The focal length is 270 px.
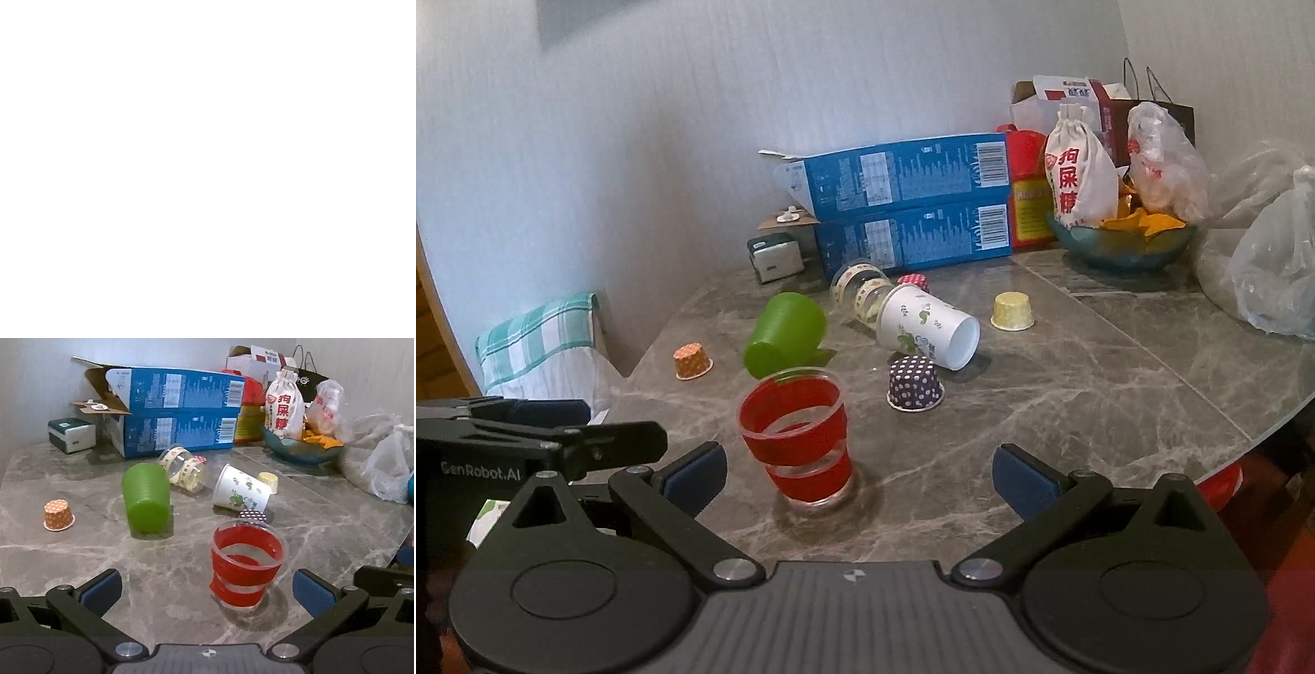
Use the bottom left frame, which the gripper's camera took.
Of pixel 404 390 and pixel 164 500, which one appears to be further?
pixel 404 390

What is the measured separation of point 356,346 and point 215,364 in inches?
22.80

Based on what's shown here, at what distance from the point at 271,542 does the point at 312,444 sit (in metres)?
0.428

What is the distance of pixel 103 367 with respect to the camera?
0.582 meters

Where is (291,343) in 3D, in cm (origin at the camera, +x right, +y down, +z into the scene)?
(38.3, -73.6, 99.4)

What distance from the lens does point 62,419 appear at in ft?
2.065

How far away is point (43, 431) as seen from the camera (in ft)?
2.059

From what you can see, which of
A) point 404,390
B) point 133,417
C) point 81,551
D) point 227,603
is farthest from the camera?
point 404,390

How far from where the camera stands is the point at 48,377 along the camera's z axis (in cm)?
56.7

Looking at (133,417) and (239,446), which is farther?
(239,446)

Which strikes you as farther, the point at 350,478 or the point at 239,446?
the point at 239,446

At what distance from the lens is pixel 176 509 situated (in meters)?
0.413

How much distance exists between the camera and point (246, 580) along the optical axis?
0.224 metres

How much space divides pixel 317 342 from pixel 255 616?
1.145 m

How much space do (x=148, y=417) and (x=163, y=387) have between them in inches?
2.97

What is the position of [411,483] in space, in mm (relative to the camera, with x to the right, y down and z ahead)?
(520, -60, 527)

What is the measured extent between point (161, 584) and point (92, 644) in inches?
8.79

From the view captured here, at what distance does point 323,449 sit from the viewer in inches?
23.49

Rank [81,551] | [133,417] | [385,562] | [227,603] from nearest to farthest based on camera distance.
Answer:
[227,603] → [81,551] → [385,562] → [133,417]

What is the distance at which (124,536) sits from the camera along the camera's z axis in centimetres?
34.0

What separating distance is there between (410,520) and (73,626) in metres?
0.660

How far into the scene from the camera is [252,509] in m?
0.394

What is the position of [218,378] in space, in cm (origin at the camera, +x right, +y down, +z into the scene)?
(2.7, -30.7, 58.8)
